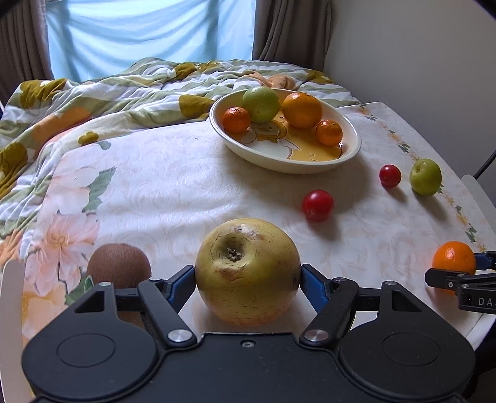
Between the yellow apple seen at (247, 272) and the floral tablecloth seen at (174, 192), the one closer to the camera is the yellow apple.
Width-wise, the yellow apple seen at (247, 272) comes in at six centimetres.
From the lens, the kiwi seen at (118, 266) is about thirteen centimetres away.
